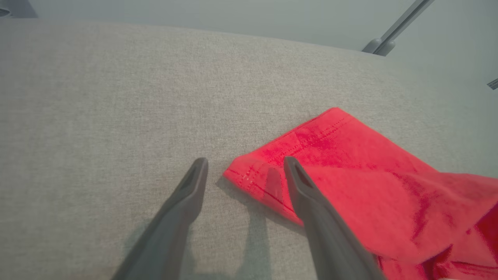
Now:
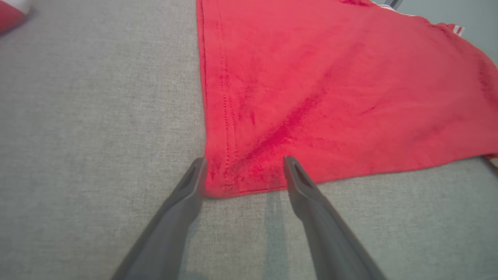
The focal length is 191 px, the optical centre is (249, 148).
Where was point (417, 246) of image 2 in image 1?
out of view
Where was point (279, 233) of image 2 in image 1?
out of view
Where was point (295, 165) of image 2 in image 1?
on the gripper
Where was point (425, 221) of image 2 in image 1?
out of view
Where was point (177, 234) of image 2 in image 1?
on the gripper
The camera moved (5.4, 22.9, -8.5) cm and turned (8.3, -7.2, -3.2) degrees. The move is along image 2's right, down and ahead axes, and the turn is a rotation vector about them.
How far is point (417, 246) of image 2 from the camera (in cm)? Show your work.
Same point in image 1: out of view, so can't triangulate
Depth ≈ 13.0 cm
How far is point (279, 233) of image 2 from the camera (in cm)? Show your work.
Same point in image 1: out of view, so can't triangulate
Depth ≈ 11.3 cm
